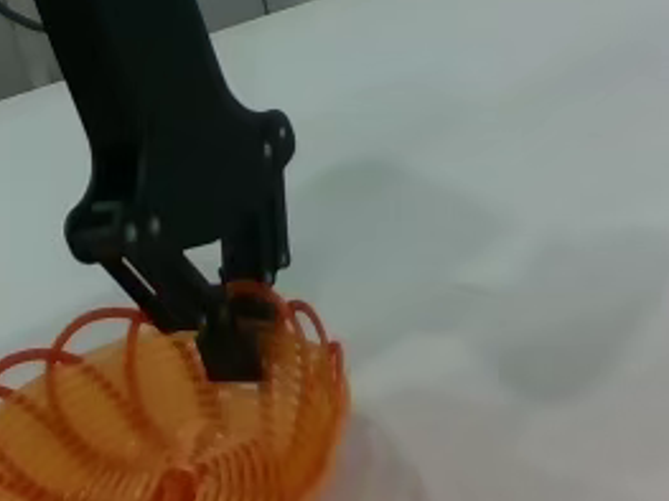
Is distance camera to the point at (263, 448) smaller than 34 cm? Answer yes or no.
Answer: no
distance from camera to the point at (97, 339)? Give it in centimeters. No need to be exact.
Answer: Approximately 59 cm.
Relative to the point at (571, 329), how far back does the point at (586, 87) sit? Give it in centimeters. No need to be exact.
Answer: Around 15 cm deeper.
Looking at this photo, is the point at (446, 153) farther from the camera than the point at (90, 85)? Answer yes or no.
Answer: yes
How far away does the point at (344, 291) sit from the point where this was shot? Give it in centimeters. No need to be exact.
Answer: Around 60 cm.
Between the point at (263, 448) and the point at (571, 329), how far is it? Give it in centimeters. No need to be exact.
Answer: Close to 15 cm.
